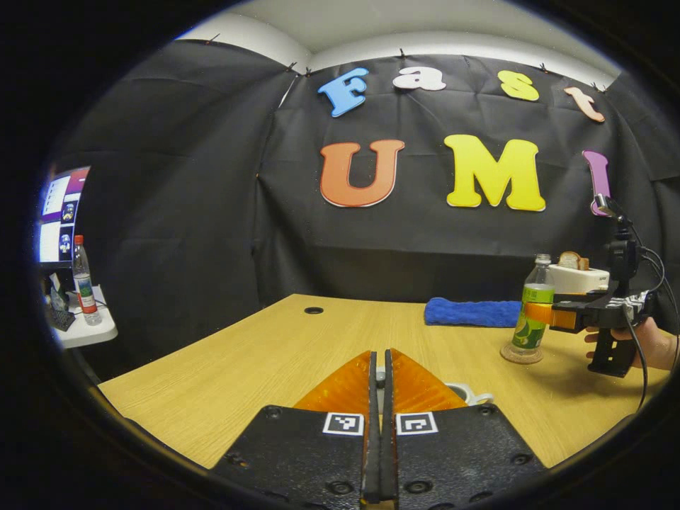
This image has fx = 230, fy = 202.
Between the spot at 270,341 and the spot at 466,230, how far is it, in centimetres? Number only. 64.2
What is the distance between the camera and the spot at 270,341, in centimetres? Number only. 42.0
how much behind the spot at 327,388 is the spot at 426,190
Answer in centimetres. Number only. 57.5
please estimate depth for the spot at 466,230
Answer in centimetres. Number only. 61.9
